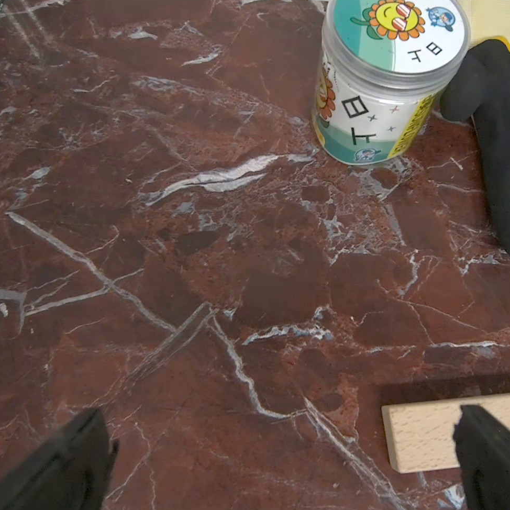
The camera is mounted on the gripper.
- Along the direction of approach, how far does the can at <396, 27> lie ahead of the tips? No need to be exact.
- 16cm
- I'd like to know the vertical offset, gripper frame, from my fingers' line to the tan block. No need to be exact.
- down by 9cm
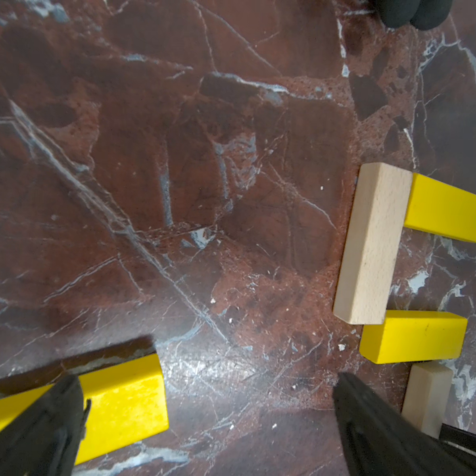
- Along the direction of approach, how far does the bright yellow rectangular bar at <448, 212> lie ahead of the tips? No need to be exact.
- 10cm
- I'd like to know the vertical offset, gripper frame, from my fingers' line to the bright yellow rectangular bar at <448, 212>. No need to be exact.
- up by 2cm
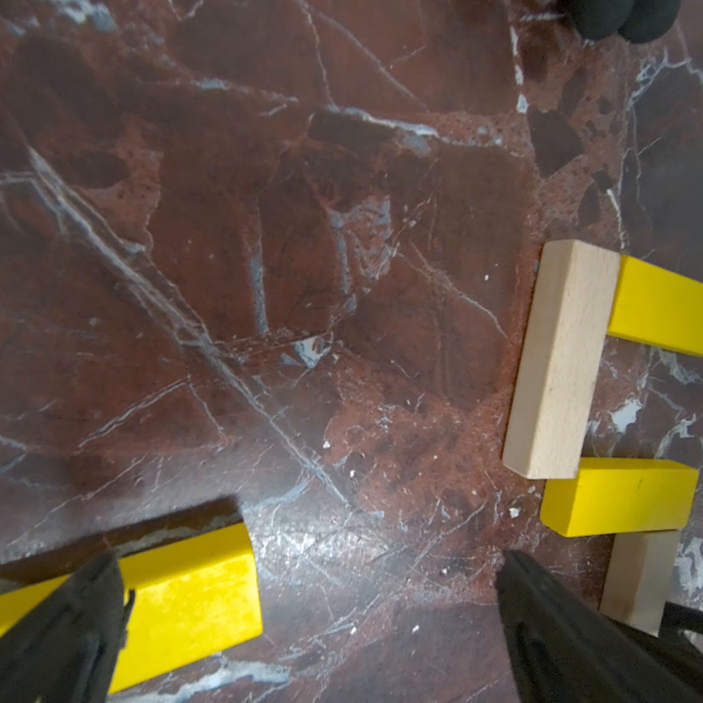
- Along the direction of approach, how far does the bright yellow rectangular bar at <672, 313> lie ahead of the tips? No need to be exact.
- 10cm
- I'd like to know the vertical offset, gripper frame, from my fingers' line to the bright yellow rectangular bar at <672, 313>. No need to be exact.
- up by 2cm
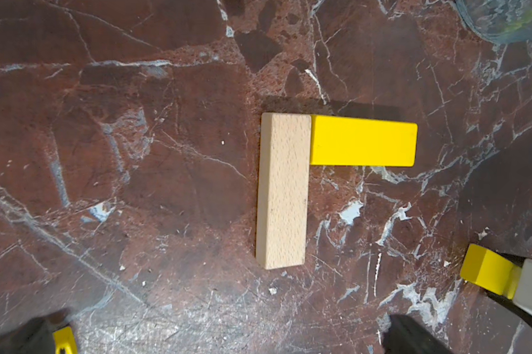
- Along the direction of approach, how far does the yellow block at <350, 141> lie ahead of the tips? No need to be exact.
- 14cm
